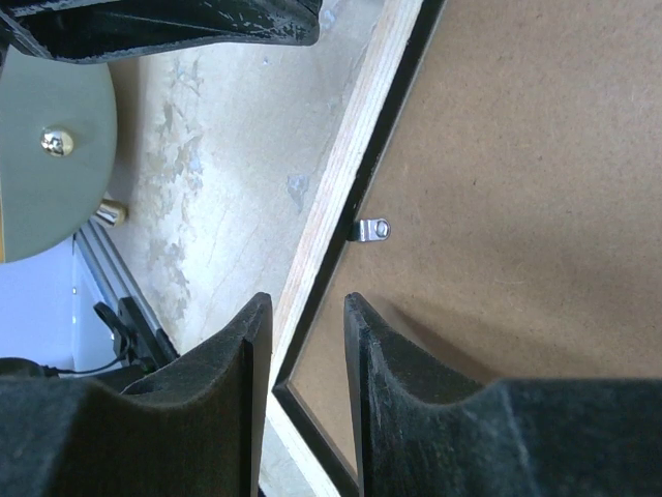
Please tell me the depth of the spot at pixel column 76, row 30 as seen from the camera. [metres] 0.126m.
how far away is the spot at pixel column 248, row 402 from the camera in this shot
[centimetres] 9.2cm.
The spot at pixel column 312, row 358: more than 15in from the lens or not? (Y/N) N.
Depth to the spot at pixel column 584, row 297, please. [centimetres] 11.3cm.
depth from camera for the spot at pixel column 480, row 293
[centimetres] 13.4cm.
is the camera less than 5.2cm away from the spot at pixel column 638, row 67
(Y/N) N.
